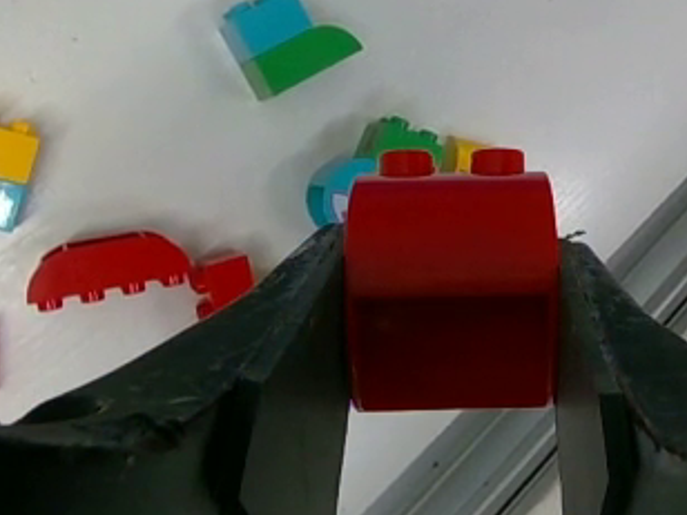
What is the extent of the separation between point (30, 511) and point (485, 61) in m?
0.424

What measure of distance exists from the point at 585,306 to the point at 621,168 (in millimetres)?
400

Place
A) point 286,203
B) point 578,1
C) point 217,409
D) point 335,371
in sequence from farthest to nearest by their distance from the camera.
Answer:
point 578,1 → point 286,203 → point 335,371 → point 217,409

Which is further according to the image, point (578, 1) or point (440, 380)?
point (578, 1)

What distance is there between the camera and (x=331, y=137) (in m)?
0.431

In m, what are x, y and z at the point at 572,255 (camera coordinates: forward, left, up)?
(0.130, -0.034, 0.000)

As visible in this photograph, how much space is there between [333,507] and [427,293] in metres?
0.034

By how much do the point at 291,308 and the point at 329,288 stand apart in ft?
0.051

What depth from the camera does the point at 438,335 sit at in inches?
5.35

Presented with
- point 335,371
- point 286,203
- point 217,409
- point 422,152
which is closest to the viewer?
point 217,409

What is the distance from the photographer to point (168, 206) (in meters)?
0.412

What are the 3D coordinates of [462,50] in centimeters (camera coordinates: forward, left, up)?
(44.7, -6.2, 10.8)

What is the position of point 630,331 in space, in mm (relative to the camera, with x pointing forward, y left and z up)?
(96, -32, -8)

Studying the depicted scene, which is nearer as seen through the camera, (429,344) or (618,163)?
(429,344)

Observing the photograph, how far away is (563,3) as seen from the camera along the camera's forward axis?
1.514ft

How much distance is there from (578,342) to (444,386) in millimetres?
39

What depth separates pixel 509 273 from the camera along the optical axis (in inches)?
5.09

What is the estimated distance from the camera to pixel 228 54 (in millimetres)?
413

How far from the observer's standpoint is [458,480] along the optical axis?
1.567 feet

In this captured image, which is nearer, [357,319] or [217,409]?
[217,409]

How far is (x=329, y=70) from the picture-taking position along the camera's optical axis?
427 mm

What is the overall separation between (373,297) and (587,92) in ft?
1.230

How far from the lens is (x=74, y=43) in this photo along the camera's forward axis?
0.394 m
